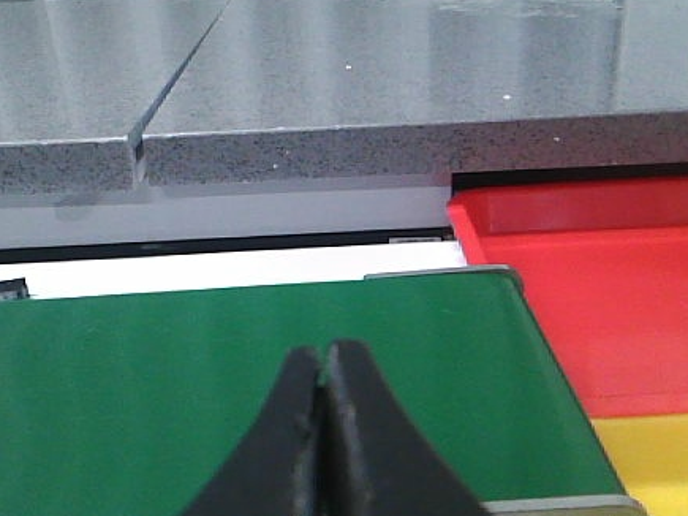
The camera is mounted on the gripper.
pixel (45,217) distance from viewpoint - 0.560 meters
pixel (269,485) distance from viewpoint - 0.079 meters
pixel (584,160) distance from viewpoint - 0.541 meters
